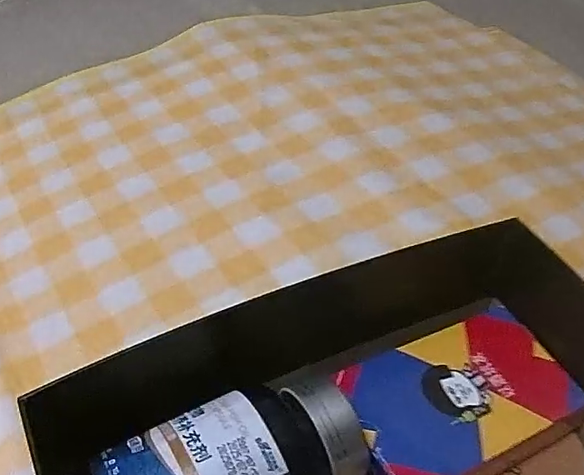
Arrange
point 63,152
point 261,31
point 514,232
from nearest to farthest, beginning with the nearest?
1. point 514,232
2. point 63,152
3. point 261,31

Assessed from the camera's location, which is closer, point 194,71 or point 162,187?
point 162,187

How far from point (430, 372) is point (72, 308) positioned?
0.168 meters

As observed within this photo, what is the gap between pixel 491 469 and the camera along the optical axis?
0.625 feet

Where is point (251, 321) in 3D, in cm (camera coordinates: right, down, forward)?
(-1.3, 2.7, 20.5)

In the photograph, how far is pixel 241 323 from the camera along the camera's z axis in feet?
0.666

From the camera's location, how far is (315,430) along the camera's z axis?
0.595 ft

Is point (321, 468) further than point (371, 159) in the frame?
No

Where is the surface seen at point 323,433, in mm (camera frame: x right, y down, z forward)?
(9, 59, 181)

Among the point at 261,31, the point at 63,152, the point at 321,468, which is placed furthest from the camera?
the point at 261,31

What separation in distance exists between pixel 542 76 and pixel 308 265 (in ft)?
0.993

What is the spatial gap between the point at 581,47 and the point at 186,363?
0.512 metres

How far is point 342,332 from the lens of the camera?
22.7cm

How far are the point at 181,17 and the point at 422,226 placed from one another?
1.150 ft

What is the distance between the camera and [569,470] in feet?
0.651

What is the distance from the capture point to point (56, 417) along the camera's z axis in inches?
6.93

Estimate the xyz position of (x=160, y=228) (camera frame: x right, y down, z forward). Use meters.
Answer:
(-0.068, -0.007, 0.319)

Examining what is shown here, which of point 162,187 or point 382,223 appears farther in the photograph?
point 162,187

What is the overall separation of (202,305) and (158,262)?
38 mm

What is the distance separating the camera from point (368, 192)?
0.334m

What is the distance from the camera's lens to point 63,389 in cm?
17.6

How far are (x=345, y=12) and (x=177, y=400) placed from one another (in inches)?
17.51

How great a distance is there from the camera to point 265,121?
390 mm
